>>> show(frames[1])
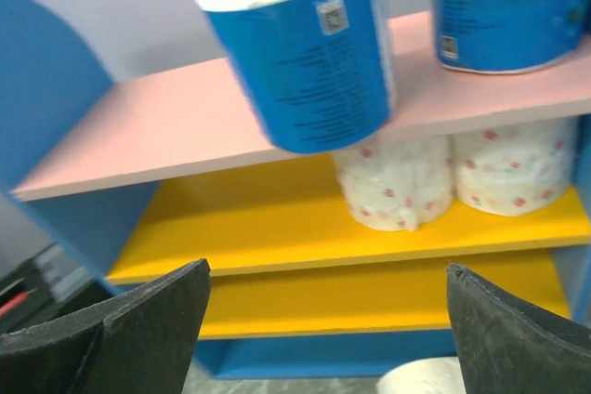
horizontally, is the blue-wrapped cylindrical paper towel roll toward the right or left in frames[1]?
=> right
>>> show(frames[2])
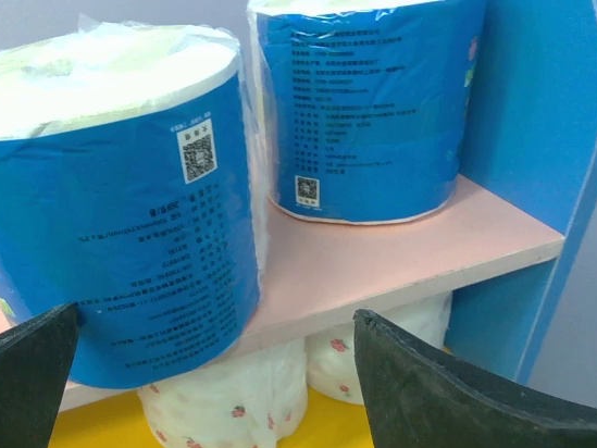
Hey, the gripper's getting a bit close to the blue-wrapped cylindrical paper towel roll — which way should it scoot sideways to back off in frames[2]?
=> right
